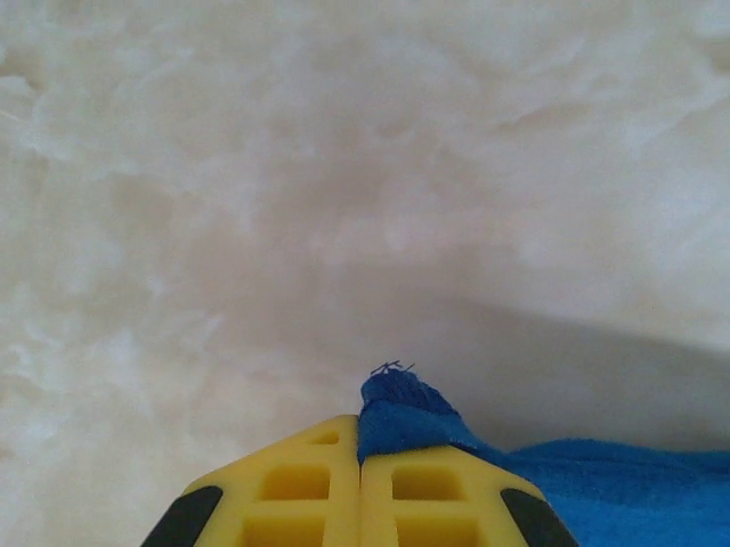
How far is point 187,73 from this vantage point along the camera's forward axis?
130mm

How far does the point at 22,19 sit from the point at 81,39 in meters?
0.025

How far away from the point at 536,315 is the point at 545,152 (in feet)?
0.128

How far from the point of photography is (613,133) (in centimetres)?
10.3

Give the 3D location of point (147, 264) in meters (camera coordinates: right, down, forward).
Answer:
(-0.062, -0.004, 0.132)

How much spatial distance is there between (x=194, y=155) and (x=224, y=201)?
17 millimetres

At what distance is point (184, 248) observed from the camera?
12.9 centimetres

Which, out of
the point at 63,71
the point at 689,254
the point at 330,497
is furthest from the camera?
the point at 63,71

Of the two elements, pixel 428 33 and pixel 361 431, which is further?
pixel 428 33

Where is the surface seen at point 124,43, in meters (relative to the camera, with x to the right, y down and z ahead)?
(-0.071, -0.072, 0.136)

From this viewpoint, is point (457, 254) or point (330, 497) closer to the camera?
point (330, 497)

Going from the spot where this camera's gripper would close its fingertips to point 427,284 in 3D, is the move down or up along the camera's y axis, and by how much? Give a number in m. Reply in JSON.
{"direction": "up", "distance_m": 0.032}

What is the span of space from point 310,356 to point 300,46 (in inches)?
3.32

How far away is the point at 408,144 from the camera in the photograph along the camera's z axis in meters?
0.114

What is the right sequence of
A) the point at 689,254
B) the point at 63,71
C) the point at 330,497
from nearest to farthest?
the point at 330,497 → the point at 689,254 → the point at 63,71

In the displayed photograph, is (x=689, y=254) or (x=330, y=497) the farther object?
(x=689, y=254)

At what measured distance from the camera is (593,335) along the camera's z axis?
103 mm

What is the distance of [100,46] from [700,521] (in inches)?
7.81

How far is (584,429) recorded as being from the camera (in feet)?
0.337

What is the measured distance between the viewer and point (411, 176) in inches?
4.49

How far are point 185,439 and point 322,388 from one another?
4.4 centimetres

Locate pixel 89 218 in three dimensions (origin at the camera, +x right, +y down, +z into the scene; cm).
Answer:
(-8.3, -1.8, 13.7)

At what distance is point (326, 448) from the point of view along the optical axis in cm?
7.7

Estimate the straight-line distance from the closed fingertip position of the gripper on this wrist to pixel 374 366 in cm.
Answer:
2.4

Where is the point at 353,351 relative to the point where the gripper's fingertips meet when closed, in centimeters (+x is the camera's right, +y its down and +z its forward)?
(-0.2, -1.5, 2.3)

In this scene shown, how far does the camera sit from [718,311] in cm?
9.7

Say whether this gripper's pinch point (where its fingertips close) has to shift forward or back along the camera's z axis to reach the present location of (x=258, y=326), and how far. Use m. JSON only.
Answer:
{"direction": "forward", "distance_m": 0.029}
